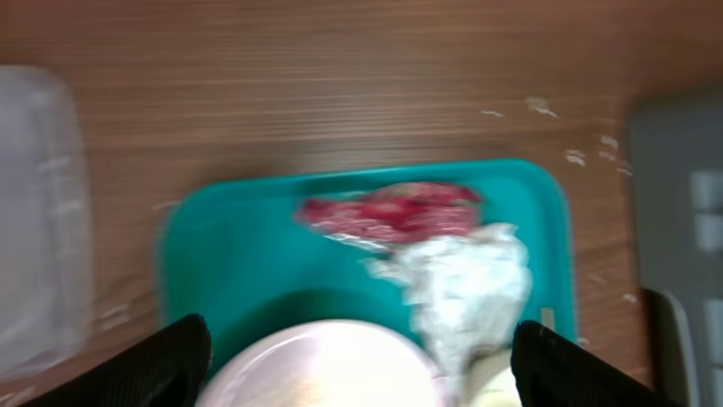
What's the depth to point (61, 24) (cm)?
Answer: around 24.3 centimetres
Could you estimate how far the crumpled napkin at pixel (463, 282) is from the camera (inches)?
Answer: around 10.6 inches
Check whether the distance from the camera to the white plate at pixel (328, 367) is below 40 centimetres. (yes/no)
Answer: yes
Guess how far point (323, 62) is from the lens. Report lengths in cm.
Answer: around 27.6 centimetres
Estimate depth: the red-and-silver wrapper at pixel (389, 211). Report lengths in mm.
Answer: around 253 millimetres
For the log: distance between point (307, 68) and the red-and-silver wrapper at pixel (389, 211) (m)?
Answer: around 0.124 metres
